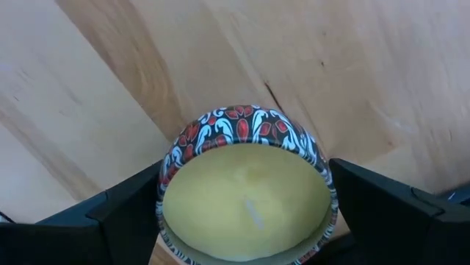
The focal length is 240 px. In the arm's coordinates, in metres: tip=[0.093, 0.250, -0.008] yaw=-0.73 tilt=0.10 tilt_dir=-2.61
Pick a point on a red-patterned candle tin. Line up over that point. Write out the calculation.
Red-patterned candle tin: at (246, 199)
Where the gripper would land: (257, 173)
Gap right in the image ≈ -0.005 m
Gap up in the image ≈ -0.011 m
Image right, in the arm's axes = (cos(yaw), sin(yaw)) = (cos(-0.73), sin(-0.73)) = (0.745, -0.667)
Image up, in the arm's axes = (-sin(yaw), cos(yaw)) = (0.667, 0.745)
Move = gap right × image right + gap up × image up = -0.005 × (0.745, -0.667) + (-0.011) × (0.667, 0.745) = (-0.011, -0.005) m
New position = tip + move = (0.093, 0.250) + (-0.011, -0.005) = (0.082, 0.245) m
Length of the move = √((-0.011)² + (-0.005)²) = 0.012 m
Lined up before the move (within 0.02 m)? 0.012 < 0.02, so yes
